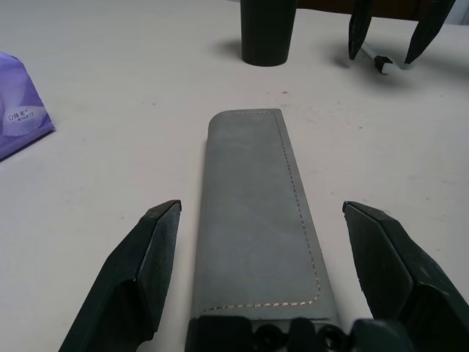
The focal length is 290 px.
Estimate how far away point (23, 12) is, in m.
0.57
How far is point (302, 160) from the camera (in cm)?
21.7
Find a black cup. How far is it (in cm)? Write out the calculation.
Position in the image: (267, 20)
Edges: (242, 33), (291, 33)
Size in pixels = 291 - 242 = 49 px
Physical size ~ 5.9 cm
Depth = focal length * physical size / size in pixels = 290 * 5.9 / 49 = 34.9 cm
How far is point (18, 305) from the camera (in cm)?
13.2
